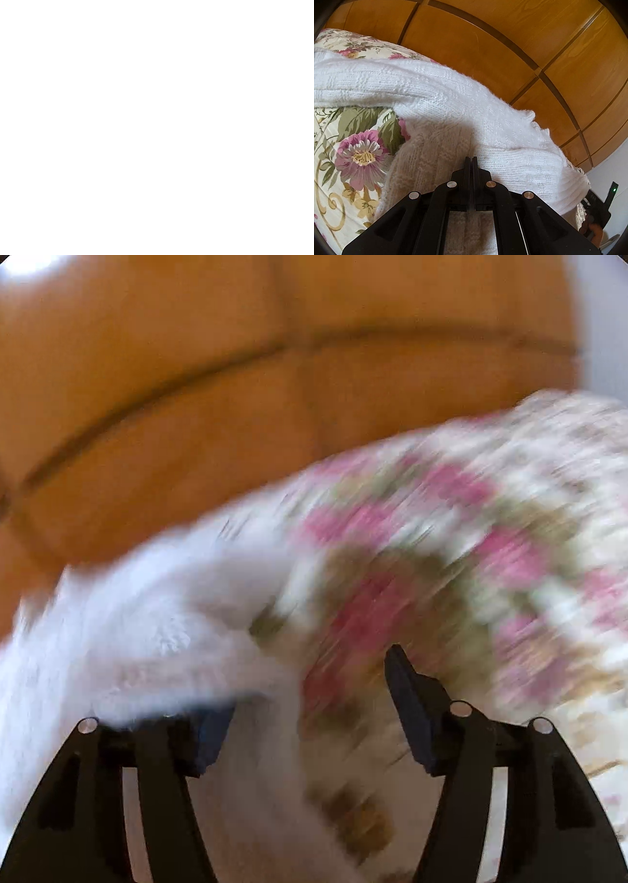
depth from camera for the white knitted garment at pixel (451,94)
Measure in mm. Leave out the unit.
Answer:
122
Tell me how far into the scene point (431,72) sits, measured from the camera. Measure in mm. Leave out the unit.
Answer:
115
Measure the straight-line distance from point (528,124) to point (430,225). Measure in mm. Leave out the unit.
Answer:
247
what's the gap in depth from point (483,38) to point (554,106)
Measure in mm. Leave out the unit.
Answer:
103
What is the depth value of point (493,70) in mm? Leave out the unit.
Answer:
292
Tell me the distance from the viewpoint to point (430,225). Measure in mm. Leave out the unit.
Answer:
42
